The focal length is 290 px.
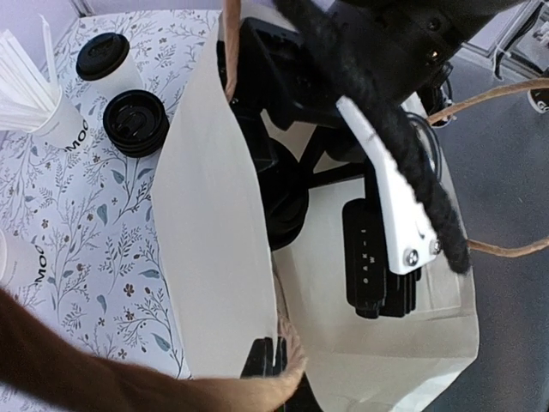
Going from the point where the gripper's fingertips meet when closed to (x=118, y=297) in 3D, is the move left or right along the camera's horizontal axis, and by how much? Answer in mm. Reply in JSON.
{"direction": "left", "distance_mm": 213}

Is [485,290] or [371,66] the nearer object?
[371,66]

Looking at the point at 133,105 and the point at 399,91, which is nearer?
the point at 399,91

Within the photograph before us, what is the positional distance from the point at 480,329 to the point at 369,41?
433mm

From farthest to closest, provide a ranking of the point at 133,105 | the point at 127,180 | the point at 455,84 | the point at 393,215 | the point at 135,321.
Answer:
the point at 455,84
the point at 127,180
the point at 133,105
the point at 135,321
the point at 393,215

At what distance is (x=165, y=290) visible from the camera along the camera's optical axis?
1.171 feet

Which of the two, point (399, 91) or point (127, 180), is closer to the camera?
point (399, 91)

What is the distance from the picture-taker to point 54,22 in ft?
1.613

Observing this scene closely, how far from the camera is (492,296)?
34.1cm

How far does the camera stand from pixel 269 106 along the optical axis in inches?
4.34

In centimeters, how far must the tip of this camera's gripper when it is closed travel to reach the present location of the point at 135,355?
33.9

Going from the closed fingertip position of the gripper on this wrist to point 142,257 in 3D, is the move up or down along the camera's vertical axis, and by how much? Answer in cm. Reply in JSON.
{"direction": "down", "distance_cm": 2.4}

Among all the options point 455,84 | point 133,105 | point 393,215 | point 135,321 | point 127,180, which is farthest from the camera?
point 455,84

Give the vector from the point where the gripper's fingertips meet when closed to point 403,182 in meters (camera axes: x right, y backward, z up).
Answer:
(0.049, -0.008, 0.059)

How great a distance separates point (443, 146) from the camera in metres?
0.409

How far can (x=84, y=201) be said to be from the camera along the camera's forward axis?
0.393 m

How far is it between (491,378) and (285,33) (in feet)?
1.685

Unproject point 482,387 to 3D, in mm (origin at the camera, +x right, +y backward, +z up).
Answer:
(319, -301, -281)

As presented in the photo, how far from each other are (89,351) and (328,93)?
1.460ft

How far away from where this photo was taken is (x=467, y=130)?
41.9 cm

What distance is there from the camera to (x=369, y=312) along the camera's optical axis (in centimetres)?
11.3

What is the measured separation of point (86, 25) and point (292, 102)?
73.1cm

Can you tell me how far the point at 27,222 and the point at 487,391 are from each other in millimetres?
800

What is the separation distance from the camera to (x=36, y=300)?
1.142 ft

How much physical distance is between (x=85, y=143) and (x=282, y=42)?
436 millimetres

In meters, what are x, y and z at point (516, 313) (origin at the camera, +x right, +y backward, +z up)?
(0.391, -0.330, -0.179)

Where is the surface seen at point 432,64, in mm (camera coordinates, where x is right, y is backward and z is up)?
(69, -104, 59)
